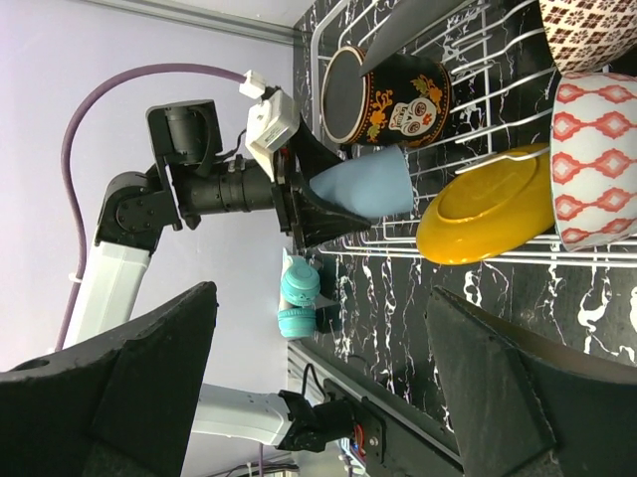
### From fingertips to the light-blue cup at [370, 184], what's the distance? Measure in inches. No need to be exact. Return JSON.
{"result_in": 11}

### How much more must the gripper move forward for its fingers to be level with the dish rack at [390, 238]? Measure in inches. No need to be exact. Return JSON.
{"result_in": 12}

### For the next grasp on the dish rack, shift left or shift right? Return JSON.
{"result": "right"}

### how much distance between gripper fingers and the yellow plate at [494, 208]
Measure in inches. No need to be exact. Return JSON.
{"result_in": 8}

